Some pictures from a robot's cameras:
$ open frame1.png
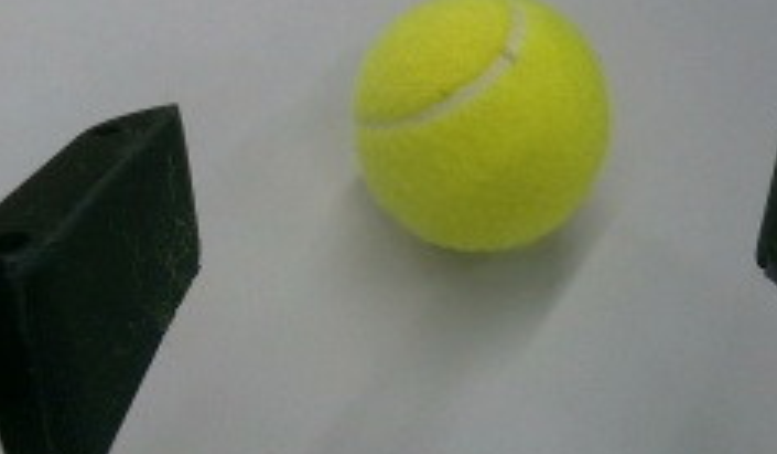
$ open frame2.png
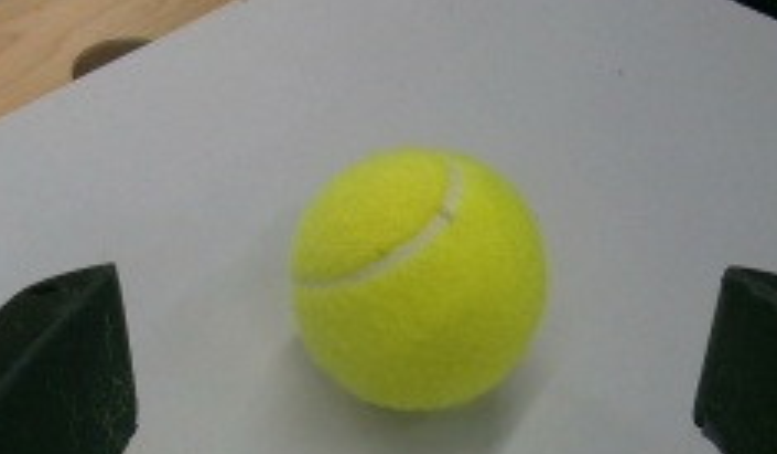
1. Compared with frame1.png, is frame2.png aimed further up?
yes
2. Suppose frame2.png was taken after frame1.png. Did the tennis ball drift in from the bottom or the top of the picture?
the top
